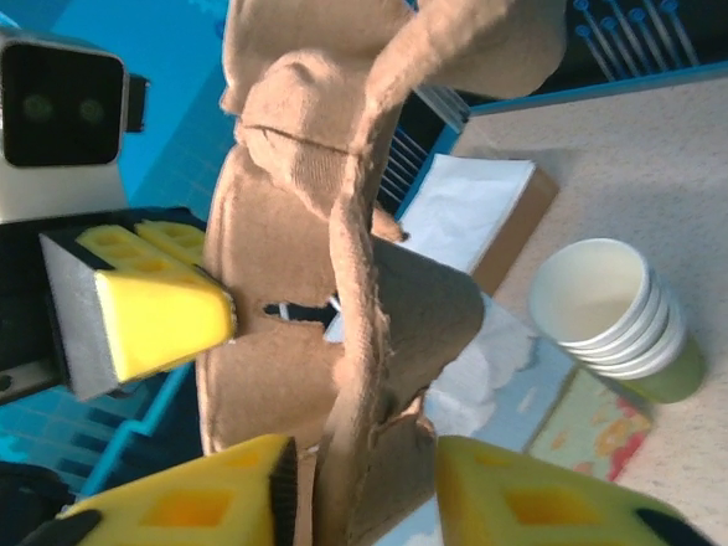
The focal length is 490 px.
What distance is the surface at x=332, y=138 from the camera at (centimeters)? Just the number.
10.3
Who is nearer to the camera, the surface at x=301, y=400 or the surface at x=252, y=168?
surface at x=252, y=168
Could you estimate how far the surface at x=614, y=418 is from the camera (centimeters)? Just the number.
40.4
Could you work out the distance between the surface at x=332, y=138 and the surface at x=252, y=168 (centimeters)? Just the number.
3.8
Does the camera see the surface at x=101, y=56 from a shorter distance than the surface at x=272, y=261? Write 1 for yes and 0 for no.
0
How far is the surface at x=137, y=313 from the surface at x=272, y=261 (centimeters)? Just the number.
4.2
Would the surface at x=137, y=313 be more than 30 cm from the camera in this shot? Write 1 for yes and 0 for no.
0
